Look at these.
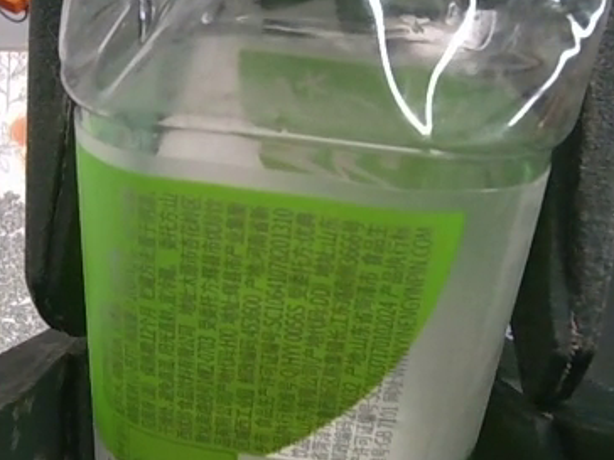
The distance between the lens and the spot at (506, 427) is 8 cm.
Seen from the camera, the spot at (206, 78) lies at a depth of 6 cm.
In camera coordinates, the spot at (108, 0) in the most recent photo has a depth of 7 cm.
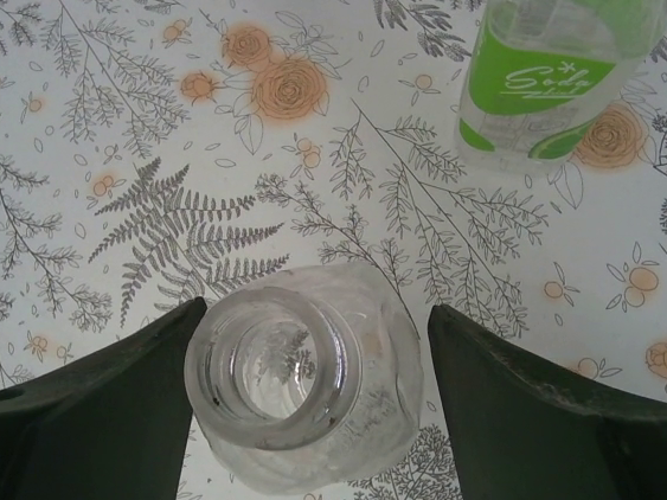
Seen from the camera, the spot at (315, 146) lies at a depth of 26 cm.
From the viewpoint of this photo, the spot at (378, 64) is 27 cm away.
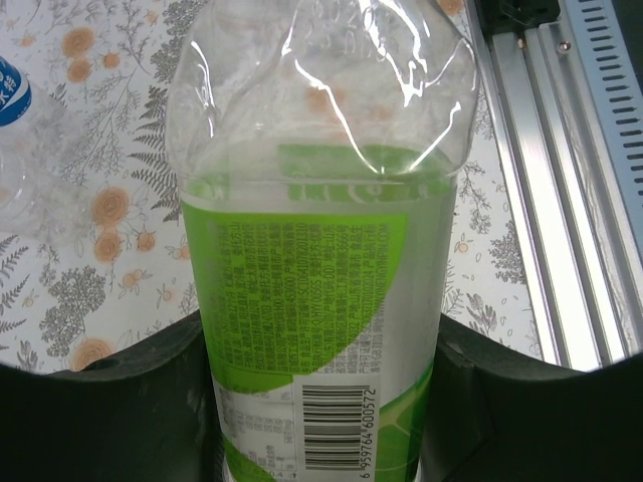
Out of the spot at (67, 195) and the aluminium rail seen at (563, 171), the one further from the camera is the spot at (67, 195).
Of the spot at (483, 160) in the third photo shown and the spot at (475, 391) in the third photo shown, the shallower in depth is the spot at (475, 391) in the third photo shown.
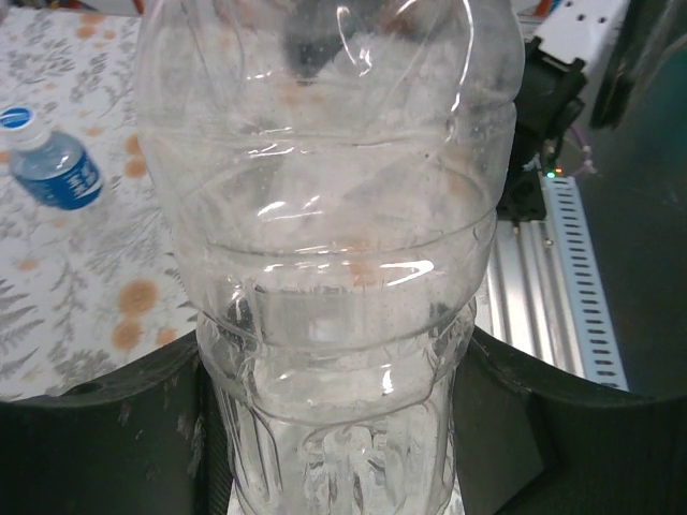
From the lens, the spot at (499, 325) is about 44 cm away.
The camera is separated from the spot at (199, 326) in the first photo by 7 cm.
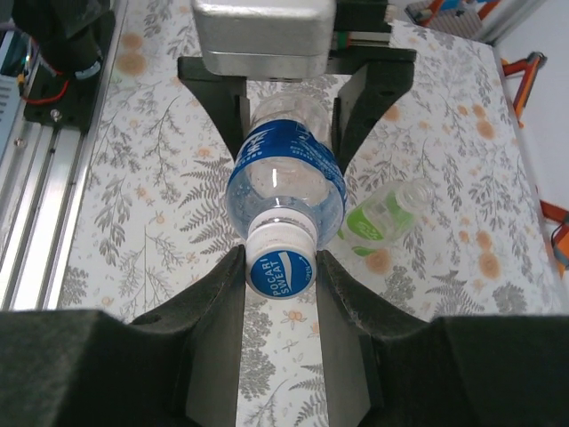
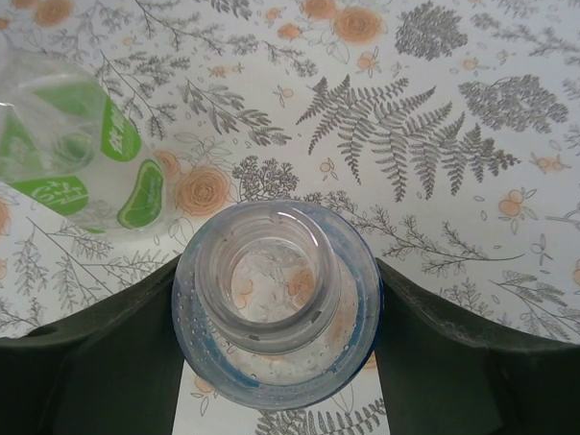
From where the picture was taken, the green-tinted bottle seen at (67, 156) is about 17 cm away.
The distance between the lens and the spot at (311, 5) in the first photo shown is 6 cm.
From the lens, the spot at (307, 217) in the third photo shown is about 6 cm away.
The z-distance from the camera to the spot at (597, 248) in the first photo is 7 cm.
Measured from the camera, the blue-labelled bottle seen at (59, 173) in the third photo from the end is 37 cm away.
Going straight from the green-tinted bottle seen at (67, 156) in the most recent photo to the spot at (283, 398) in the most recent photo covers 14 cm.
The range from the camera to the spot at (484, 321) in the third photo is 31 cm.
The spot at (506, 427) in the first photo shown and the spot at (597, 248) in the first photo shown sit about 2 cm from each other.
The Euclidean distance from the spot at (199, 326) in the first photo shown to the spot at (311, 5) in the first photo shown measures 3 cm.
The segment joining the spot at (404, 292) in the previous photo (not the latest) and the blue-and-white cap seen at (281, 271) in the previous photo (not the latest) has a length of 39 cm.
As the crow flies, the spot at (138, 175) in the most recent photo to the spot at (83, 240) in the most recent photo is 9 cm.
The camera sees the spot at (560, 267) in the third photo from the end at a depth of 47 cm.
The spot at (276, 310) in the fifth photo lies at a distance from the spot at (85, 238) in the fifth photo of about 23 cm.
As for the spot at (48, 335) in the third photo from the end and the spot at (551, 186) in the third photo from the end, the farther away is the spot at (551, 186) in the third photo from the end.
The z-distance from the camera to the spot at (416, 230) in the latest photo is 25 cm.
